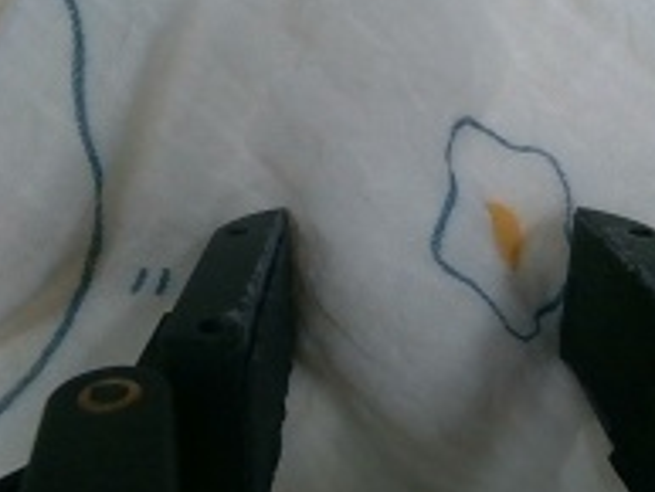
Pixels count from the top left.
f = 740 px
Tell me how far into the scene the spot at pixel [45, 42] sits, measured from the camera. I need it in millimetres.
96
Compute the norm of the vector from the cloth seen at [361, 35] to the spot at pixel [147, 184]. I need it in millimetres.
33
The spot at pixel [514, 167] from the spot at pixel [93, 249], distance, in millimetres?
53
